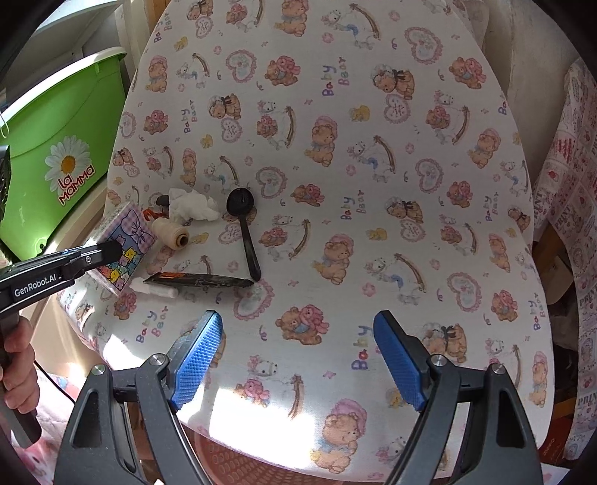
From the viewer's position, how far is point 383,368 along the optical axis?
0.121m

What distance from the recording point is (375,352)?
128 millimetres

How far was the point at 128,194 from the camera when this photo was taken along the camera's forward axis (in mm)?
279

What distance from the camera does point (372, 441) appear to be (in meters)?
0.091

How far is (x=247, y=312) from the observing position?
15.6cm

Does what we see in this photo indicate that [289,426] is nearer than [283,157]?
Yes

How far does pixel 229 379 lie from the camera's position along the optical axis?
0.125 m

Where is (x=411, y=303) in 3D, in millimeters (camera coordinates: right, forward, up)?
(81, 147, -37)

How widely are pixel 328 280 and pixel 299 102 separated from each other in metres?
0.160

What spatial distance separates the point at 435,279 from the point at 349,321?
0.257 feet

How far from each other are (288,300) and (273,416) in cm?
8.1

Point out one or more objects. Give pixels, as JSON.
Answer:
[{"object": "pink woven basket", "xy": [231, 463]}]

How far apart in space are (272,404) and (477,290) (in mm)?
173

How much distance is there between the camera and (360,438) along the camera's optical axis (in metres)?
0.093

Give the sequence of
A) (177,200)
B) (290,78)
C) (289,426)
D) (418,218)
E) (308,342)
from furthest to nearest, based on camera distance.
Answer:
1. (177,200)
2. (418,218)
3. (290,78)
4. (308,342)
5. (289,426)

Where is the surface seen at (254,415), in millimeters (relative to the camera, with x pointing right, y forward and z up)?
(-26, 110, -98)

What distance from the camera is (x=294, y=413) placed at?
109 millimetres
